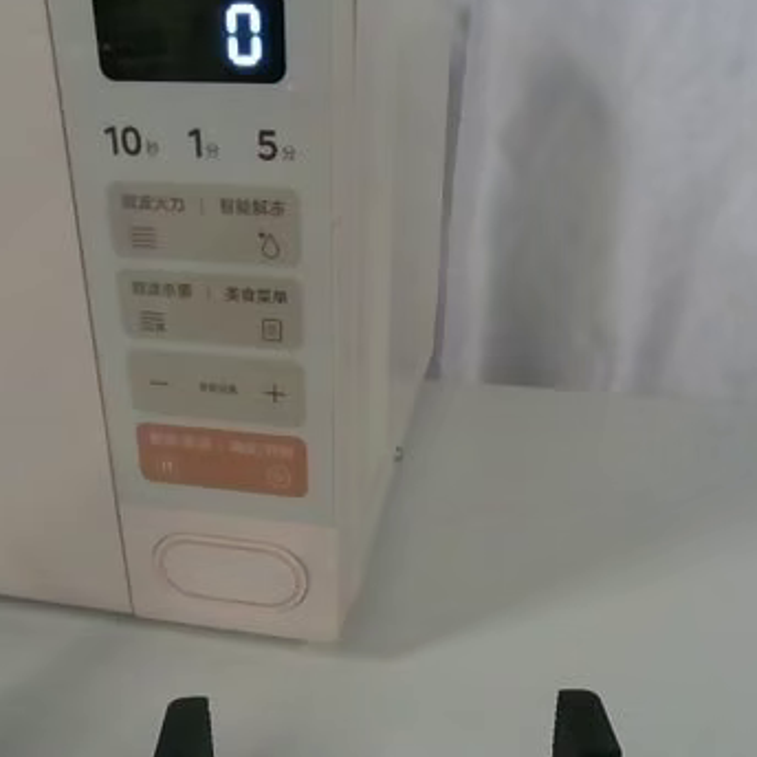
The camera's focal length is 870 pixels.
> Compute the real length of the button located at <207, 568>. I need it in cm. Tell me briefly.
It comes to about 5.7 centimeters.
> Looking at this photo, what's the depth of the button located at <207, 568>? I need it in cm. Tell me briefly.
That's 31.6 centimeters.
